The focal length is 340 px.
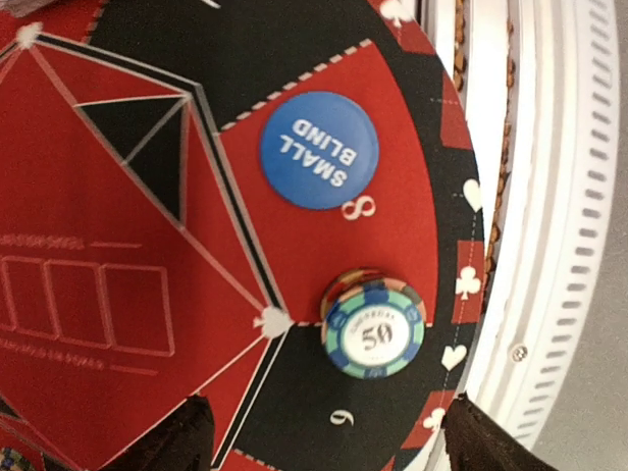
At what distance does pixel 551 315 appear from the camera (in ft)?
0.52

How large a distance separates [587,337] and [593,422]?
0.324 feet

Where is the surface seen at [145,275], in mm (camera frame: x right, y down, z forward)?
(-79, 18, 146)

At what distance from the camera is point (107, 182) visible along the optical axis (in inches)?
5.39

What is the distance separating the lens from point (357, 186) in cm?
13.9

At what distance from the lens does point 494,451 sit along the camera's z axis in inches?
2.31

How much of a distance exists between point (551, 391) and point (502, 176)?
0.486ft

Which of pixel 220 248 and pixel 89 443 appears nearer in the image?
pixel 220 248

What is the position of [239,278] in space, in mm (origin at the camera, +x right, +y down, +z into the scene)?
(-33, 19, 148)

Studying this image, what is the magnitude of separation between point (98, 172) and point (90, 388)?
0.404 feet

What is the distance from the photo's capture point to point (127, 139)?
0.13m

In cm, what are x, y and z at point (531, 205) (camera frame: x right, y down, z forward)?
(10.9, -1.6, 14.8)

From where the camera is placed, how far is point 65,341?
0.15 meters

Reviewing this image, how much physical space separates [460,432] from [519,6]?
19.3 cm

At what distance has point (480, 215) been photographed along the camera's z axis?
0.15 metres

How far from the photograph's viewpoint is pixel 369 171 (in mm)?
138

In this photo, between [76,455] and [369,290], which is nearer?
[369,290]

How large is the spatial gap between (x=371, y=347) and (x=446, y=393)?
0.07 m

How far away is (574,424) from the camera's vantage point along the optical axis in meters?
0.18

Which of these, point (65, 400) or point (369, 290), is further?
point (65, 400)

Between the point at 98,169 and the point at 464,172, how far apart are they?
0.547ft
